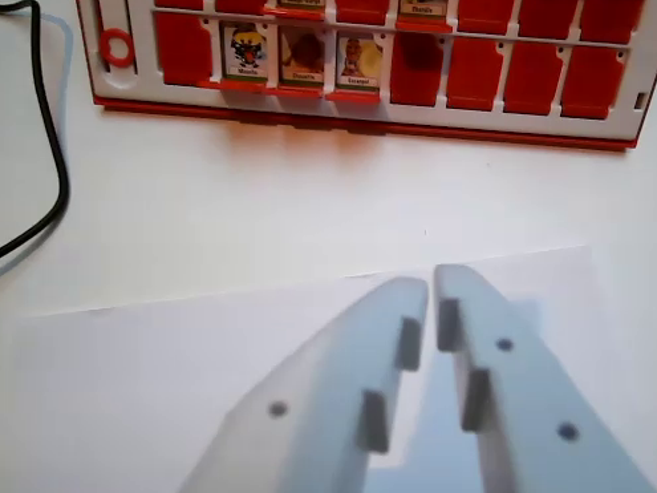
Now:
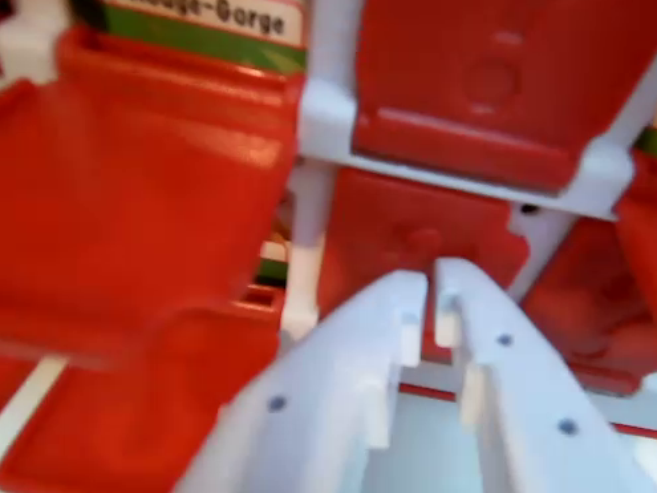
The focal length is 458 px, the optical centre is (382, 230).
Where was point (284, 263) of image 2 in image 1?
[321, 80]
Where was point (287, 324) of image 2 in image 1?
[324, 91]
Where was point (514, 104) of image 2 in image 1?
[367, 1]
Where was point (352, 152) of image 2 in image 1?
[336, 20]
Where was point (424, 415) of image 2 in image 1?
[375, 144]
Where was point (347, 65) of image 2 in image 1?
[333, 0]
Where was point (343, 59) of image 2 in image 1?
out of view
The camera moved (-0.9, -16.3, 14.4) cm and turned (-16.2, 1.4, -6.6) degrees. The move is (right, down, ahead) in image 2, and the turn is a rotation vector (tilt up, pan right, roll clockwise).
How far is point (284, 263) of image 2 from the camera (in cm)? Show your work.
Match in image 1: (321, 80)
Lens distortion: small
Corrected for the turn = (321, 80) rotated by (16.2, -1.4, 6.6) degrees = (328, -92)
Shift in y = -92 - 263 = -355 px
Pixels from centre = -92 - 230 = -322 px
Depth = (focal length · move down - pixels from centre · move ahead) / shift = (458 · (-16.3) - (-322) · 14.4) / (-355) = (-7465.4 - (-4636.8)) / (-355) = -2828.6 / (-355) = 8.0 cm
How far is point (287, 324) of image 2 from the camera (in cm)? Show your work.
Match in image 1: (324, 91)
Lens distortion: small
Corrected for the turn = (324, 91) rotated by (16.2, -1.4, 6.6) degrees = (330, -77)
Shift in y = -77 - 324 = -401 px
Pixels from centre = -77 - 230 = -307 px
Depth = (focal length · move down - pixels from centre · move ahead) / shift = (458 · (-16.3) - (-307) · 14.4) / (-401) = (-7465.4 - (-4420.8)) / (-401) = -3044.6 / (-401) = 7.6 cm
